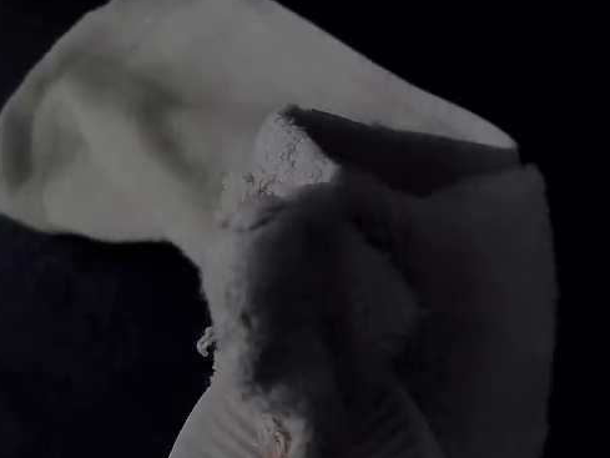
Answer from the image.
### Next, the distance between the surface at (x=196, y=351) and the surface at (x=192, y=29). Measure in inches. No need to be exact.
About 6 in

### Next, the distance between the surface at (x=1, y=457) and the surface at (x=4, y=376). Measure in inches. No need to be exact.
About 2 in

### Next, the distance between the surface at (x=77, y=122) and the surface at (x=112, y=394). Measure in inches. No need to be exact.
About 5 in

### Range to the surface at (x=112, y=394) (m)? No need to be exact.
About 0.29 m

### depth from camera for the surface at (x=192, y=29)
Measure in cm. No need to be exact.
About 32 cm

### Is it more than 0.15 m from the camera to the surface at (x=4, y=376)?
Yes

